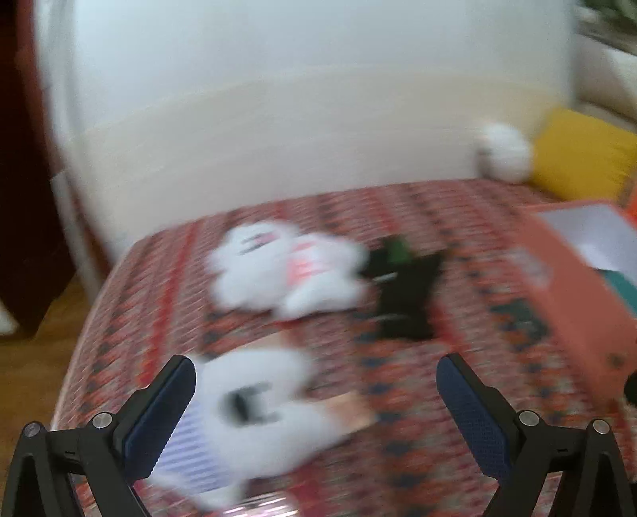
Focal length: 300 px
Q1. What is the distance between the camera and point (155, 133), in mm? No need to be exact. Use a full sentence.
A1. The camera is separated from point (155, 133) by 606 mm.

Q2. What's the difference between how far point (399, 219) is and how far point (237, 400) is from the camera, in mm? No need to be exact. Use a full sentence.
A2. The range offset of point (399, 219) beyond point (237, 400) is 342 mm.

Q3. Is it point (316, 422) or point (284, 62) that's farther from the camera? Use a full sentence.
A3. Between point (284, 62) and point (316, 422), the one that lies farther from the camera is point (284, 62).

Q4. Need depth of point (466, 407) from the camera. [mm] No need to be exact. Use a full sentence.
A4. From where the picture was taken, point (466, 407) is about 71 mm away.

